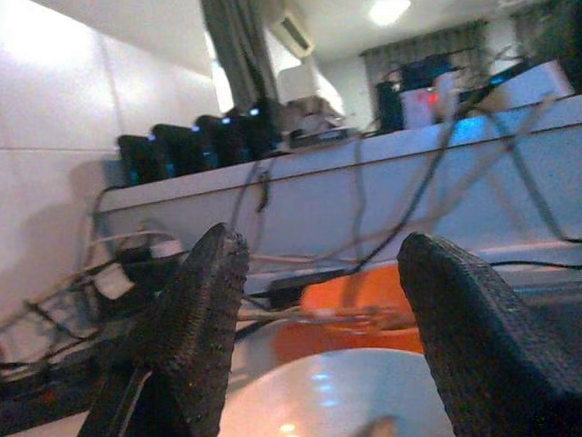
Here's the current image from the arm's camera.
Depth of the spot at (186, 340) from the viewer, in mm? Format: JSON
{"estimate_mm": 63}
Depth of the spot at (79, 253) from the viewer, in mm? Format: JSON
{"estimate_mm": 691}
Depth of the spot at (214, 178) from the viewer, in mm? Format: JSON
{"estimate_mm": 638}
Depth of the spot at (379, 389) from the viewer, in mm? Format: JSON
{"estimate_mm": 257}
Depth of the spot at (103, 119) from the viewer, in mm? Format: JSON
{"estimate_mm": 799}
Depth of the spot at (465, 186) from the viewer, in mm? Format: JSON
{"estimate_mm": 530}
